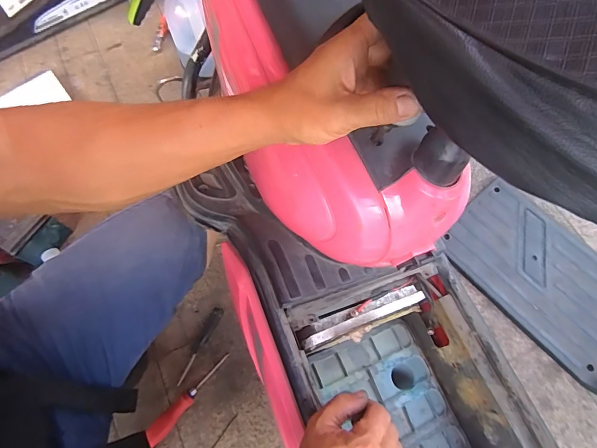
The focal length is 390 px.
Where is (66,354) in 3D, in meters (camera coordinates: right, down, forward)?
(-0.278, 0.156, 0.475)

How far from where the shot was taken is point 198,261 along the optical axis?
0.584 metres

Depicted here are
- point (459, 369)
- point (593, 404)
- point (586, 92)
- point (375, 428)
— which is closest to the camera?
point (586, 92)

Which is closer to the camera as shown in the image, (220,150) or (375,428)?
(220,150)

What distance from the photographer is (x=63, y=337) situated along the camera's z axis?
47.8 centimetres

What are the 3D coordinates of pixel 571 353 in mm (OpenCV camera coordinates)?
(502, 238, 705)

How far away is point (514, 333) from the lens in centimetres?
74.0

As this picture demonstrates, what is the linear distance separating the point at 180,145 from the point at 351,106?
13.2 cm

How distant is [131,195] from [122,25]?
0.984 metres

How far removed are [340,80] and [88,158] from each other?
0.192 metres

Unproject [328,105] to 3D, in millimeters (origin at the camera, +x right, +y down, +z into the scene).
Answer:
(21, -82, 270)

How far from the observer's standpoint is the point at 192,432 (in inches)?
27.50

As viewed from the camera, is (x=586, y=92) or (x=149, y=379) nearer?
(x=586, y=92)

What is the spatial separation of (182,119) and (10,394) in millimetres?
319

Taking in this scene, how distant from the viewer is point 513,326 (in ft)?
2.447

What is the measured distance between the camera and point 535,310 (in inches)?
29.43

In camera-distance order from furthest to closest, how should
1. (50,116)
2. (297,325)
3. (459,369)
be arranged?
(459,369) > (297,325) > (50,116)

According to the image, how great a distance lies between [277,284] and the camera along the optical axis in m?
0.441

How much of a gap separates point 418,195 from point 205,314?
0.570m

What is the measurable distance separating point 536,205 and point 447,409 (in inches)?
20.16

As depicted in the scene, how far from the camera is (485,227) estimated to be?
0.804 metres

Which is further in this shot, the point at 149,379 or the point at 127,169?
the point at 149,379

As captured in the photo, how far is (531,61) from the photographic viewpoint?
150mm
